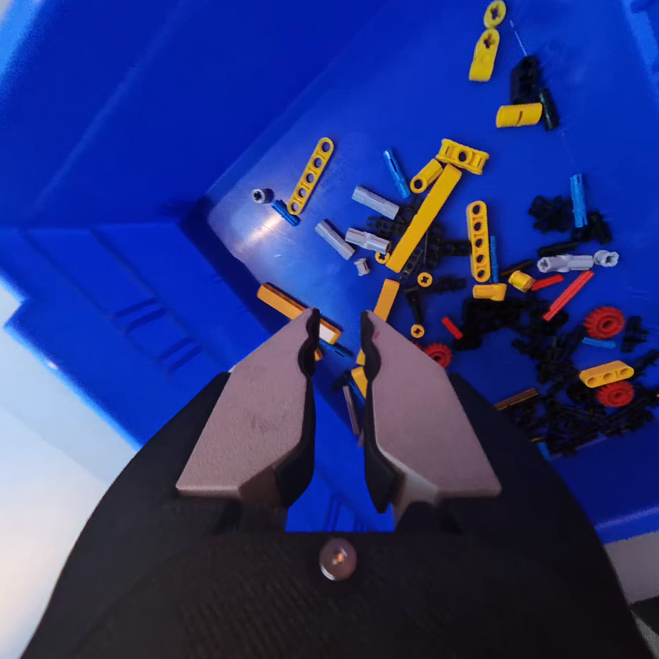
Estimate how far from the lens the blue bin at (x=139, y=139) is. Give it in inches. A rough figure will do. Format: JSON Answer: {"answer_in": 5}
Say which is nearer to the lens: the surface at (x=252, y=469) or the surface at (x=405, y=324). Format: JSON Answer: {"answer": "surface at (x=252, y=469)"}
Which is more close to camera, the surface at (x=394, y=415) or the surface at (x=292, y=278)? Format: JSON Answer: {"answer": "surface at (x=394, y=415)"}
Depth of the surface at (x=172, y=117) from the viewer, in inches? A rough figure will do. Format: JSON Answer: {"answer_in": 5}
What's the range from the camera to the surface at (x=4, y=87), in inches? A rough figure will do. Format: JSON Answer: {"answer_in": 3}
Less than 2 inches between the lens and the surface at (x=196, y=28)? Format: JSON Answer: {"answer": false}
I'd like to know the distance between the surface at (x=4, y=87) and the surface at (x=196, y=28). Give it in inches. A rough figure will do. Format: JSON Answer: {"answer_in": 2}
